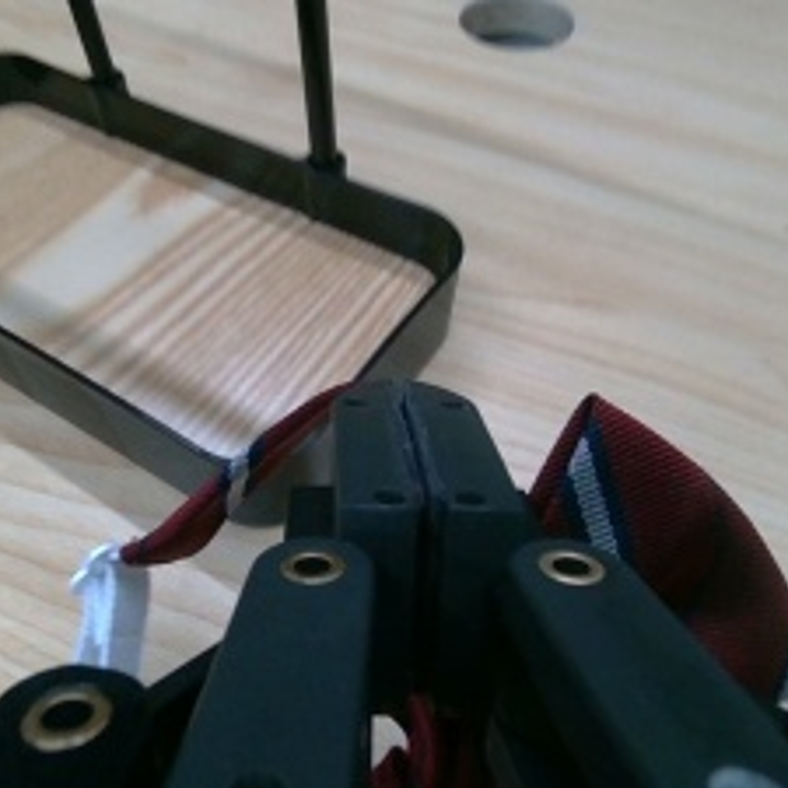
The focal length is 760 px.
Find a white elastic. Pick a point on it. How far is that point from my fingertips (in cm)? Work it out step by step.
Where the fingertips would meet: at (395, 464), depth ≈ 11.2 cm
White elastic: at (110, 586), depth ≈ 17.7 cm
Forward = object depth - fingertip depth = 17.7 - 11.2 = 6.5 cm
Right of the fingertips ≈ -6.1 cm
Down from the fingertips ≈ 3.2 cm
Distance = √(forward² + right² + down²) = √(6.5² + (-6.1)² + 3.2²) = 9.5 cm
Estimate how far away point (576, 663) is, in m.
0.059
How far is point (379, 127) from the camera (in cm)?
28.6
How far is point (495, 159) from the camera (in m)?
0.272
